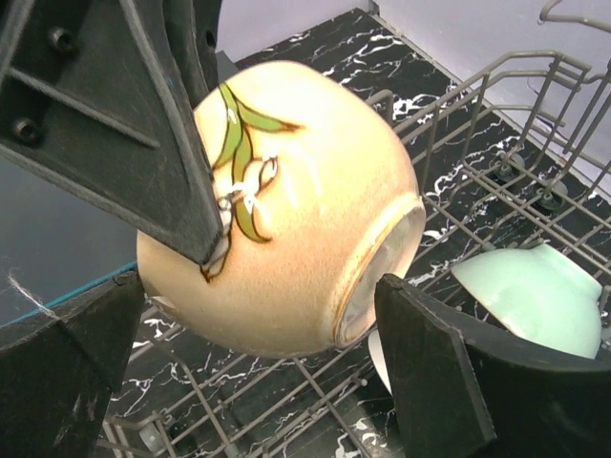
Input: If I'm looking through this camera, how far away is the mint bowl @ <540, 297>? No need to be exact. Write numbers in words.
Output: twenty-nine centimetres
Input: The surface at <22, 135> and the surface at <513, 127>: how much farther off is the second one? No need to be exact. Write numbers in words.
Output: forty-three centimetres
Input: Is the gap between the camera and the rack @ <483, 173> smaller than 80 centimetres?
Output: yes
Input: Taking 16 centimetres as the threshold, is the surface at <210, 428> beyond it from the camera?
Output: yes
